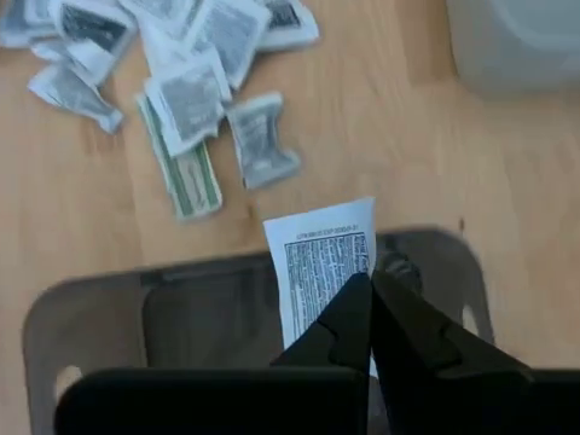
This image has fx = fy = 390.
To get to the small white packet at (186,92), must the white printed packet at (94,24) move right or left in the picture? Right.
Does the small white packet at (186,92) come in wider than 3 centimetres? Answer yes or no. Yes.
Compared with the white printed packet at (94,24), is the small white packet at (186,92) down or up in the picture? Down.
